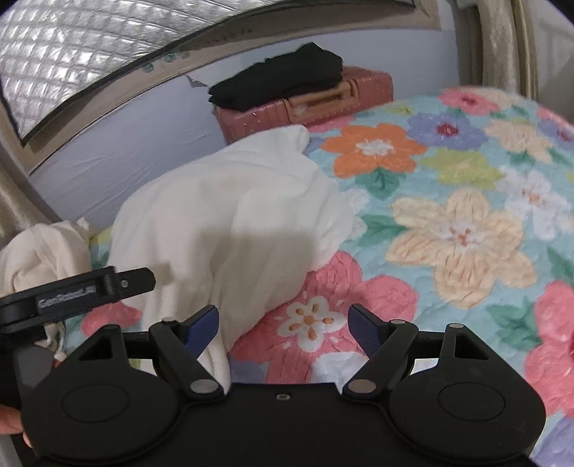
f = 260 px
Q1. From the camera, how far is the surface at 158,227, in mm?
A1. Around 249 mm

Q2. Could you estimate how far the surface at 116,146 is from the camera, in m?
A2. Around 0.656 m

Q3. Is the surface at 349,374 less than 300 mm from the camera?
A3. Yes

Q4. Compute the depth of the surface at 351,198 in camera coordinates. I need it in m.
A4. Around 0.323 m

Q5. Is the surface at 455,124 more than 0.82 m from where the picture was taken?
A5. No

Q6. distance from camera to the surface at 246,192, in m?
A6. Around 0.289 m

